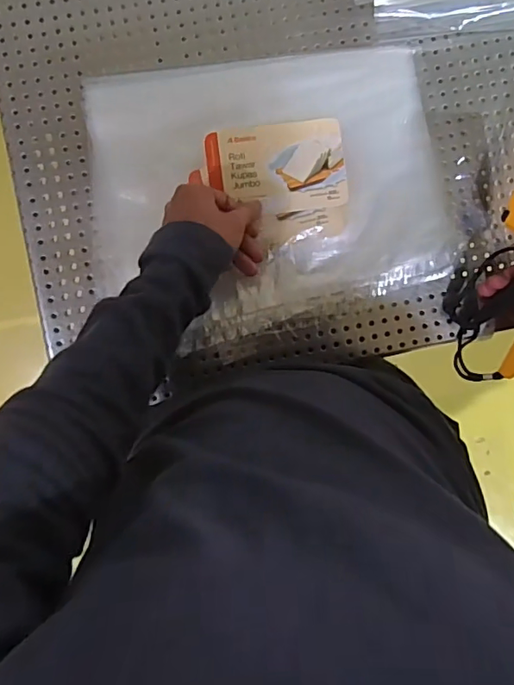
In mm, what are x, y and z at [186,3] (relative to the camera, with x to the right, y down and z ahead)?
(-71, -331, 452)

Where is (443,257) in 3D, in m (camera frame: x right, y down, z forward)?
(0.181, -0.083, 0.478)

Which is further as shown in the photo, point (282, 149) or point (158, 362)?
point (282, 149)

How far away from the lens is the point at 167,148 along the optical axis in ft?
1.531

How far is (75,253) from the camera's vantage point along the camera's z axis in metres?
0.506

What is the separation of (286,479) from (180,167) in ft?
0.988

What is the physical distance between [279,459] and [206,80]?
343 millimetres

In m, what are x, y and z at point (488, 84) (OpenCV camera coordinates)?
(0.231, -0.256, 0.453)

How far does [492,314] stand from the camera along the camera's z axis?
1.620 feet

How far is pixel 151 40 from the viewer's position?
46.1cm

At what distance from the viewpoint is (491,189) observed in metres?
0.480

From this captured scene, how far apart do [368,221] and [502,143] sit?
16.3cm

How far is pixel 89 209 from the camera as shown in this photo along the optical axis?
0.496 m

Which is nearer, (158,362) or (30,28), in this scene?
(158,362)

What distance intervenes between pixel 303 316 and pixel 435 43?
0.301 meters

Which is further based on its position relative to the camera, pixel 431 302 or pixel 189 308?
pixel 431 302

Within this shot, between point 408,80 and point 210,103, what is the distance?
193 mm

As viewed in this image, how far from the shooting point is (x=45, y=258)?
1.667ft

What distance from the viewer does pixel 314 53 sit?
0.455m

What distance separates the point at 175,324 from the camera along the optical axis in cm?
39.8

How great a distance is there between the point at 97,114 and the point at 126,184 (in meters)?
0.073
